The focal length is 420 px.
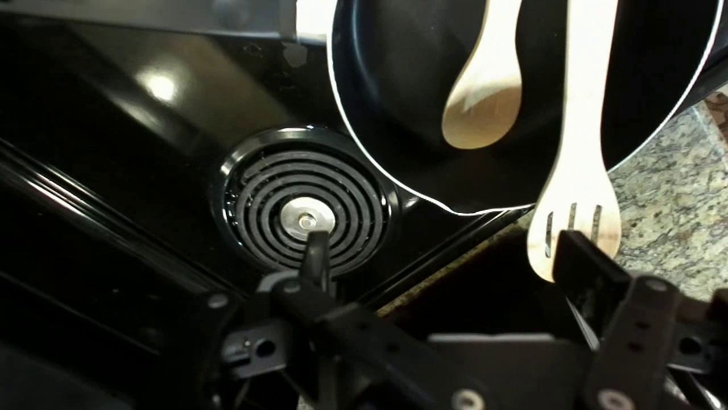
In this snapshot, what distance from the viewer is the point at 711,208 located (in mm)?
455

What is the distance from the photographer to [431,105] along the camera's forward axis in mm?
333

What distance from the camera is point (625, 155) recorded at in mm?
262

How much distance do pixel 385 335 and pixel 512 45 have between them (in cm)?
23.6

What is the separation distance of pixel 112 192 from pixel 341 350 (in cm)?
39.6

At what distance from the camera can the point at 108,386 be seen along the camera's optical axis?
0.391 metres

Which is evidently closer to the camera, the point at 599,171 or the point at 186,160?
the point at 599,171

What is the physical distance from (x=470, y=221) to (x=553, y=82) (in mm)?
145

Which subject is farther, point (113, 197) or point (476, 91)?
point (113, 197)

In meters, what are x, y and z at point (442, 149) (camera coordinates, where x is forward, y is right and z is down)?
(0.347, 0.064, -0.047)

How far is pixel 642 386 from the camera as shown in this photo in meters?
0.072

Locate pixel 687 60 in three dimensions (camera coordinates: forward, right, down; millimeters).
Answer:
(235, 181, -82)

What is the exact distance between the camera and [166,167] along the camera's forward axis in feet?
1.263

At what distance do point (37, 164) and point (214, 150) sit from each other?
0.540 ft

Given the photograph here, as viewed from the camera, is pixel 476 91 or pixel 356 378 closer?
pixel 356 378

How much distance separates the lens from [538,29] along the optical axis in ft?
1.005

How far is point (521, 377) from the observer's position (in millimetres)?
85

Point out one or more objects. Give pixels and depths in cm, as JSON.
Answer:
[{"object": "pale wooden spoon", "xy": [483, 109], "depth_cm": 31.2}, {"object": "slotted wooden spoon", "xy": [587, 142], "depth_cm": 24.8}, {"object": "coil burner", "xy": [307, 210], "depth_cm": 39.9}, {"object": "pot", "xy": [393, 109], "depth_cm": 32.9}]
